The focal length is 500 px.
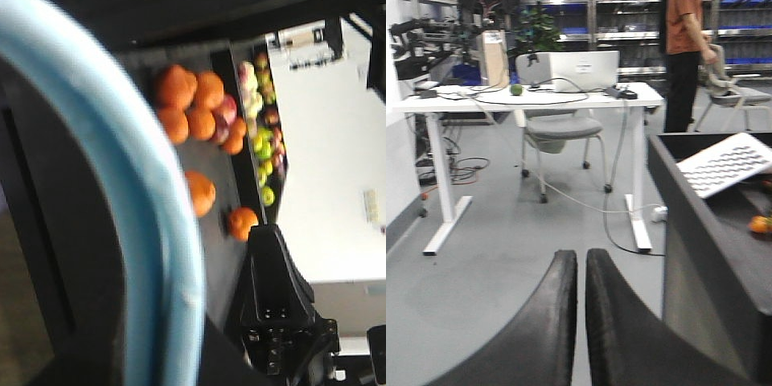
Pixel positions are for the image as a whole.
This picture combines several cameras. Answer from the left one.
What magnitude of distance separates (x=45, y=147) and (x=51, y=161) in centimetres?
2.4

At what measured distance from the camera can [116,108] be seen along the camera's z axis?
69 millimetres

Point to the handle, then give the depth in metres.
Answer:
(141, 185), 0.072 metres

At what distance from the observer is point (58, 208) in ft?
2.404

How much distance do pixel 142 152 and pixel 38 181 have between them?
0.690 metres

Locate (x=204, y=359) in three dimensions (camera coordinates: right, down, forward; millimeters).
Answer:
(2, 28, 84)

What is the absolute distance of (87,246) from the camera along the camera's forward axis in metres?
0.737

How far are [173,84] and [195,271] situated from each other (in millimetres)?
1057

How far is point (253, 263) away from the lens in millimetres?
397

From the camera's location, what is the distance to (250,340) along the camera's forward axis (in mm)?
406

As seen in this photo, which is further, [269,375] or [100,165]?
[269,375]

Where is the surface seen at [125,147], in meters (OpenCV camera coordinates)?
(-0.010, -0.007, 0.070)

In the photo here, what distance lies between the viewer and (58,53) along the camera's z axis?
0.217 ft

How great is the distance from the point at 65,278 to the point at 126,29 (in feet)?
1.233

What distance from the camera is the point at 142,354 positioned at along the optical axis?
0.076m

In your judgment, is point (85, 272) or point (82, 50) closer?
point (82, 50)

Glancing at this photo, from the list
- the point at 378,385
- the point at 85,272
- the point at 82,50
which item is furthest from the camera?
the point at 85,272

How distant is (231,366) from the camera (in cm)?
8.2
